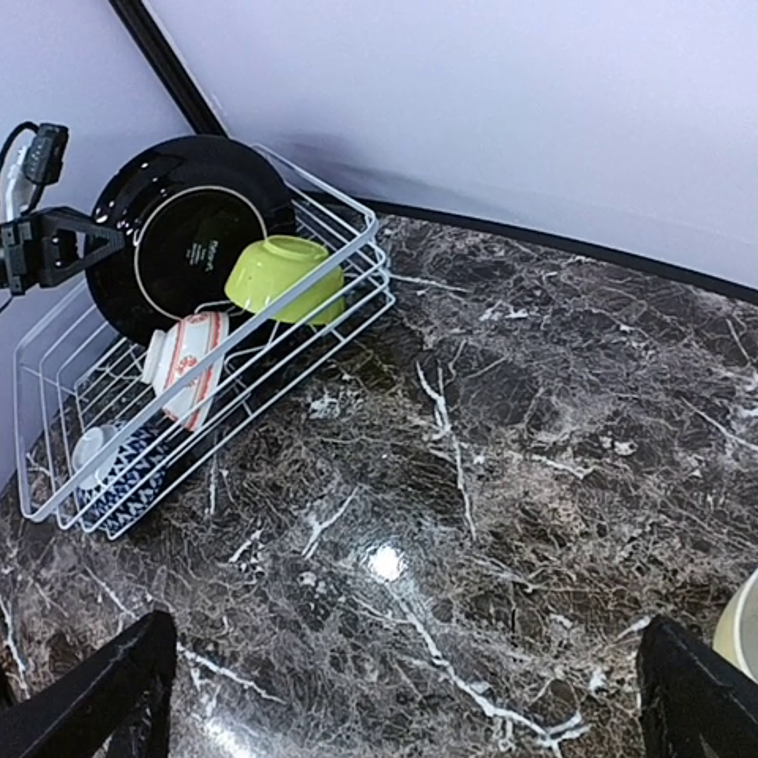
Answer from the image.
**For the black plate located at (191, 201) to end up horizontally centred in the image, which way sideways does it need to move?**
right

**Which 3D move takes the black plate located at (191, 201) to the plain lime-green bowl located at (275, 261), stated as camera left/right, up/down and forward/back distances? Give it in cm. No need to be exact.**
8 cm right / 6 cm down / 0 cm forward

